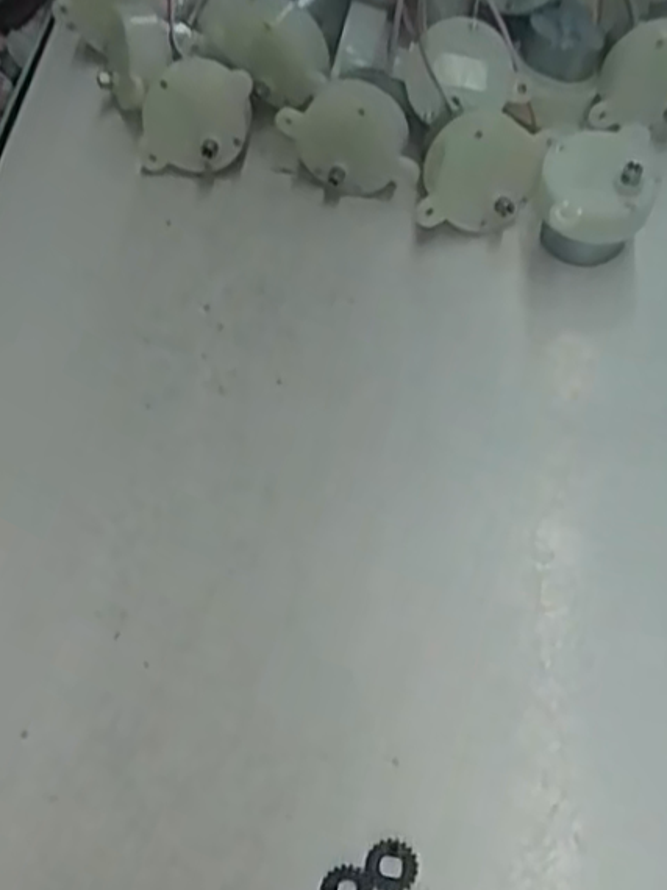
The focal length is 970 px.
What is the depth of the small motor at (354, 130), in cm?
29.1
